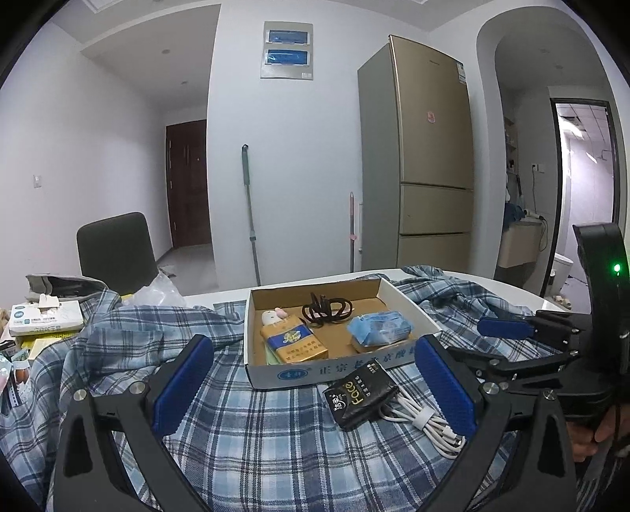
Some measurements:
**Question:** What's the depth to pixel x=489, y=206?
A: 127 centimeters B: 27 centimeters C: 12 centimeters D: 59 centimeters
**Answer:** A

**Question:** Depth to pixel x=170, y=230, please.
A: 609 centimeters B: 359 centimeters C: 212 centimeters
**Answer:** B

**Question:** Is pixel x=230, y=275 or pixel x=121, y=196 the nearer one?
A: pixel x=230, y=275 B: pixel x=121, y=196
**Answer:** A

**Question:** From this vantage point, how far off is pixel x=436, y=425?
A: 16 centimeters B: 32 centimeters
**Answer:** A

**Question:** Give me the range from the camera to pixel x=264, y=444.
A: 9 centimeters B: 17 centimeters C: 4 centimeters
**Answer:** B

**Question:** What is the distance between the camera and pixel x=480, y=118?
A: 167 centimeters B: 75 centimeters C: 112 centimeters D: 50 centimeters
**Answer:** C

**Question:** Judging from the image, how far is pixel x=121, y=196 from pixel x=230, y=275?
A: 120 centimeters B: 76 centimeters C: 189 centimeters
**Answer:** C

